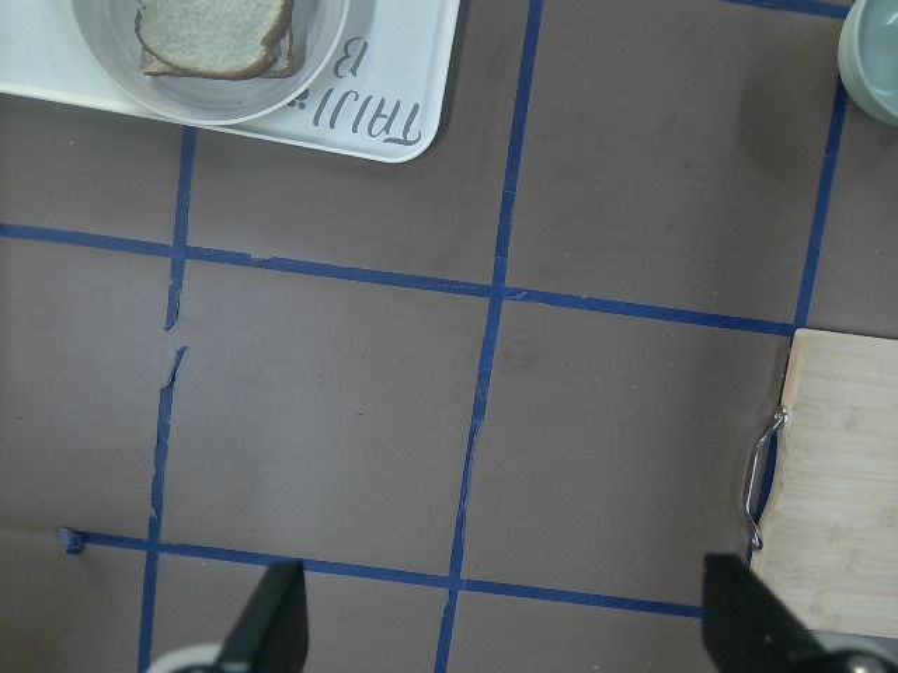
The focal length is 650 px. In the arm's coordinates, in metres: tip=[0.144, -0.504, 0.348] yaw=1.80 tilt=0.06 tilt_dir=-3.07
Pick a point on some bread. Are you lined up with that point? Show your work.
Bread: at (191, 38)
Where the gripper would land: (465, 386)
Gap right in the image: about -0.181 m
Gap up in the image: about 0.249 m
Image right, in the arm's axes = (cos(yaw), sin(yaw)) = (cos(1.80), sin(1.80)) = (-0.227, 0.974)
Image up, in the arm's axes = (-sin(yaw), cos(yaw)) = (-0.974, -0.227)
Move = gap right * image right + gap up * image up = -0.181 * (-0.227, 0.974) + 0.249 * (-0.974, -0.227) = (-0.201, -0.233) m
New position = tip + move = (0.144, -0.504) + (-0.201, -0.233) = (-0.057, -0.737) m
Length of the move = sqrt((-0.201)^2 + (-0.233)^2) = 0.308 m
Lined up (within 0.02 m)? 0.308 >= 0.02, so no
